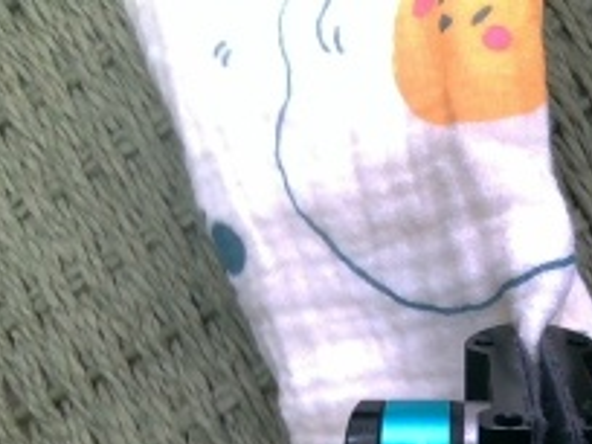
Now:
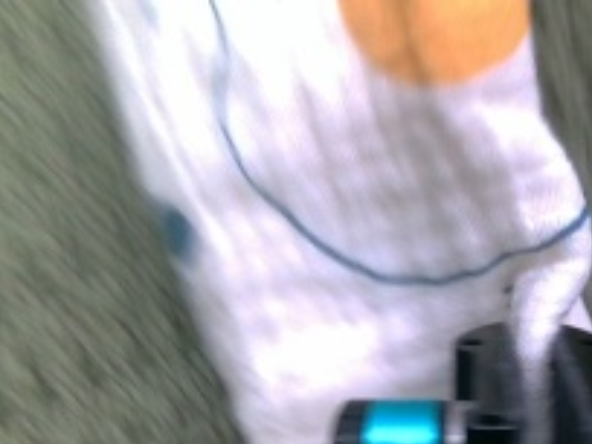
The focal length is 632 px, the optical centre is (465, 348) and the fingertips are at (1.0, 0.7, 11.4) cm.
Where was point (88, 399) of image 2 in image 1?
[131, 380]
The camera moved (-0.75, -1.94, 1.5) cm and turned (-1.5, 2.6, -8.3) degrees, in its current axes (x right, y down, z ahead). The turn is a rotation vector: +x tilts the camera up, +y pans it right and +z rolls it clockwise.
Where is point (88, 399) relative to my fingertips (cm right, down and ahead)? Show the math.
In image 1: (131, 380)
Lens distortion: small
Corrected for the turn = (131, 380) rotated by (1.5, -2.6, 8.3) degrees = (94, 312)
Shift in y = 312 - 399 = -87 px
Pixels from centre = 312 - 348 = -36 px
Depth = (focal length × move down - pixels from centre × move ahead) / shift = (632 × (-1.94) - (-36) × 1.5) / (-87) = (-1226.08 - (-54)) / (-87) = -1172.08 / (-87) = 13.5 cm
Right of the camera = (x - centre x) × depth / focal length = (88 - 465) × 13.5 / 632 = -8.1 cm
Down from the camera = (y - centre y) × depth / focal length = (399 - 348) × 13.5 / 632 = 1.1 cm
From the fingertips = (right, down, depth) - fingertips = (-8.1, 1.1, 13.5) - (1.0, 0.7, 11.4) = (-9.1, 0.4, 2.1) cm
Would the fingertips close on that exact spot? no
